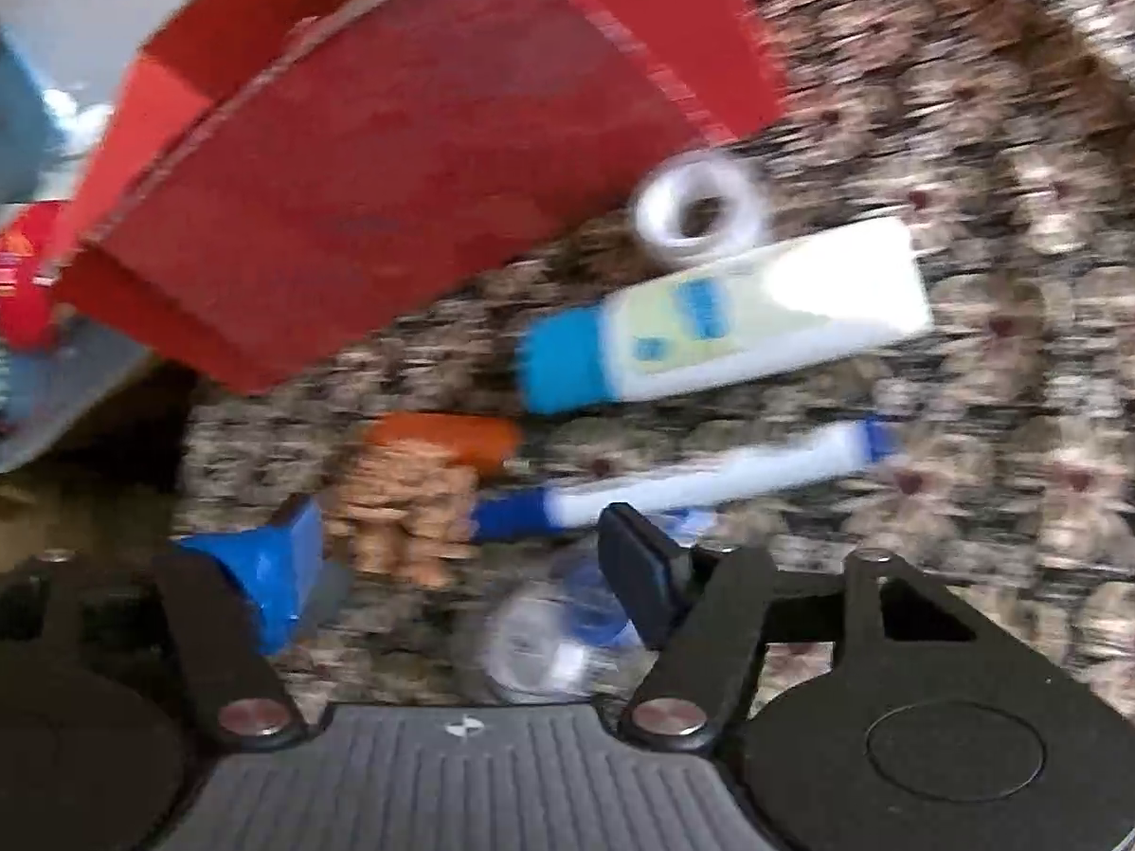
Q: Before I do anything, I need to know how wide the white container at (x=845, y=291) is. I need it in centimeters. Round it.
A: 3 centimetres
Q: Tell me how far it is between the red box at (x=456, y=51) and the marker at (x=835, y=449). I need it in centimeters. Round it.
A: 15 centimetres
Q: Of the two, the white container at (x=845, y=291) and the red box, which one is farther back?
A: the red box
